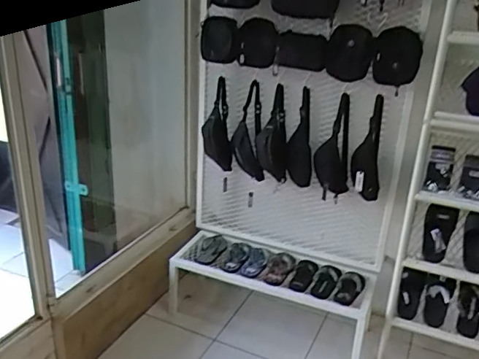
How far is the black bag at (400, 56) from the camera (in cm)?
180.5
